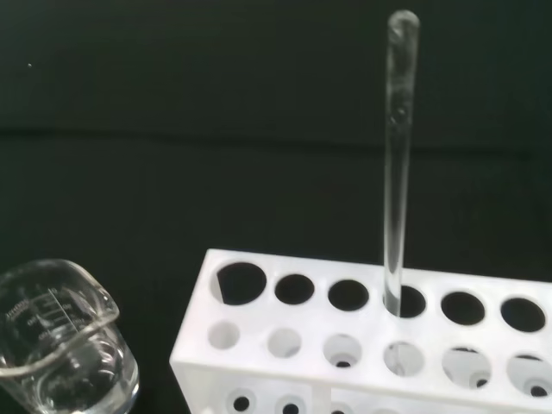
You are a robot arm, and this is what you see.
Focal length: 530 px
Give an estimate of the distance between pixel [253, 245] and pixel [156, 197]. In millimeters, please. 105
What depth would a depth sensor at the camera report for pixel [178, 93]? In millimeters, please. 565
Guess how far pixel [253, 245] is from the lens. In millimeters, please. 414
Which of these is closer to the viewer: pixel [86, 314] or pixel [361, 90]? pixel [86, 314]
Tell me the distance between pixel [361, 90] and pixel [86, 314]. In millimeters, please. 356
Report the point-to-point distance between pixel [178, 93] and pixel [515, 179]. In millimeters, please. 342
